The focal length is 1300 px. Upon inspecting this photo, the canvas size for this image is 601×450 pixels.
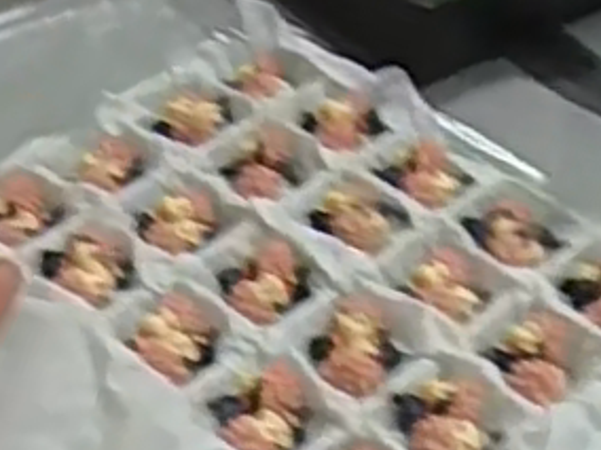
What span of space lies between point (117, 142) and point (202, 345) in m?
0.123

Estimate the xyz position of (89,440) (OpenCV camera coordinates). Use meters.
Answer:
(-0.068, 0.070, 0.418)

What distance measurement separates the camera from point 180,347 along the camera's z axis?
0.457m

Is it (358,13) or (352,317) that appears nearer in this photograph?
(352,317)

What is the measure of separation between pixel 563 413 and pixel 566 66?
25.7 cm

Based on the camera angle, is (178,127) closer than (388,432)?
No

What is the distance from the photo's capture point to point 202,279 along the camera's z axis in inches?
19.18

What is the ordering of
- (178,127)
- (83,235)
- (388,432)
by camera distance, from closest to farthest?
(388,432) < (83,235) < (178,127)

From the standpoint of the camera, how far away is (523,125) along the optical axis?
61.7 cm

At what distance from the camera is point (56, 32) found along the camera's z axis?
2.094ft

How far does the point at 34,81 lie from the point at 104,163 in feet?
0.362

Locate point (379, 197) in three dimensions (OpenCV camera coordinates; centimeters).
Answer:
(3.2, -1.1, 52.2)

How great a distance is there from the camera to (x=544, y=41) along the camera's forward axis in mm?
665

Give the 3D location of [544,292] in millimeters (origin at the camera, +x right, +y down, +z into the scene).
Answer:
(92, 26, 492)

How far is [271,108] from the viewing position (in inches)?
22.44

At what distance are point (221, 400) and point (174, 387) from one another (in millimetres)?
17

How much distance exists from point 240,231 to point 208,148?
5.4 cm

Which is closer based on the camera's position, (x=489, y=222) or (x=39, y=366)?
(x=39, y=366)

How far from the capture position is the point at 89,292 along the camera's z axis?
475 mm

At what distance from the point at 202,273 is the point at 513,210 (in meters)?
0.130

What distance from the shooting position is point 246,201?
521 millimetres

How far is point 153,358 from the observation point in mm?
452

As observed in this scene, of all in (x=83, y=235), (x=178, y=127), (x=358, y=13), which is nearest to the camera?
(x=83, y=235)
